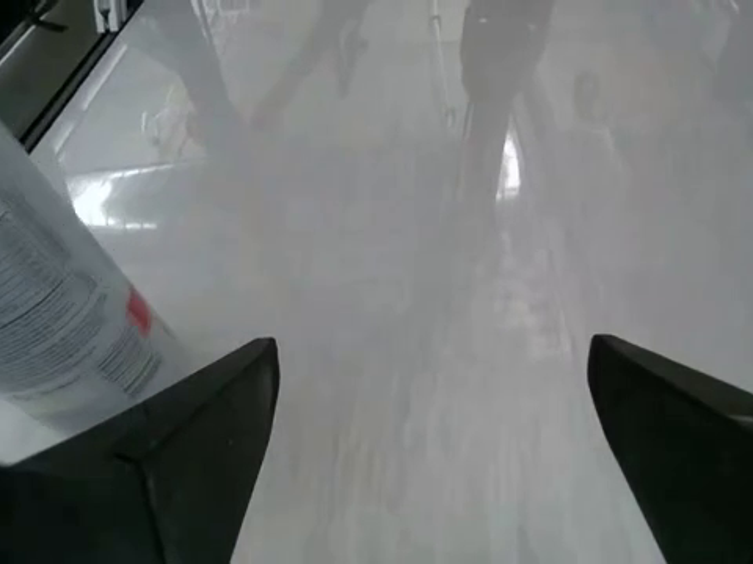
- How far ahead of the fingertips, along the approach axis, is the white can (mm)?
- The along-axis distance from the fingertips to the white can works out to 29 millimetres.
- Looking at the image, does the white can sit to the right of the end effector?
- No.
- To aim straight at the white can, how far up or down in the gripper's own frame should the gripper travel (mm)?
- To bring the jaws onto the white can vertically in the wrist view, the gripper should travel 5 millimetres up.
